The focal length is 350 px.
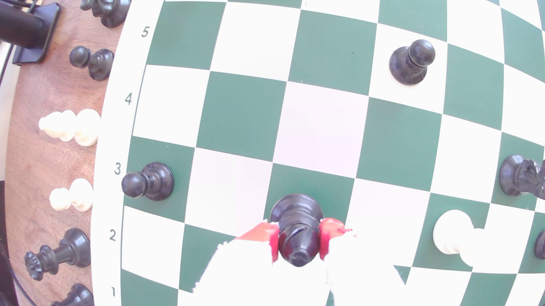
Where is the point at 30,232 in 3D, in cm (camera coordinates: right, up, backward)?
(-17.5, -5.0, -16.9)

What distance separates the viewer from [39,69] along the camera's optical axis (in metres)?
0.164

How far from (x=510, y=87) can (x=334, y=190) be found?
0.111 m

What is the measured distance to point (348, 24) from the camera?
14.9cm

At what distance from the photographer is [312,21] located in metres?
0.151

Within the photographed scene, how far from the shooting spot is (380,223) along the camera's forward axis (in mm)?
152

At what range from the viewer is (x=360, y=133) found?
0.495 feet

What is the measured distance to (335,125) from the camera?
15.1 centimetres

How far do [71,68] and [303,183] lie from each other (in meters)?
0.150

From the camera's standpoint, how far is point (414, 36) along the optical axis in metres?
0.147

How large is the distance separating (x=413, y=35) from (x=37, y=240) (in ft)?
0.841

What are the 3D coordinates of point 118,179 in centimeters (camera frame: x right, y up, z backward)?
(-8.5, -1.0, -16.0)

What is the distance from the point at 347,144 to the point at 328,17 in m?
0.061

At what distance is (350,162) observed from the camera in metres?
0.151

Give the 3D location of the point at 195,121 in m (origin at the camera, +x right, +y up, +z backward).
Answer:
(-0.042, 0.018, -0.156)

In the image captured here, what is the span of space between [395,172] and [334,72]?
0.172 feet

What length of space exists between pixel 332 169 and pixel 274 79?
4.7cm

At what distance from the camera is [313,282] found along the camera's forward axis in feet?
0.505
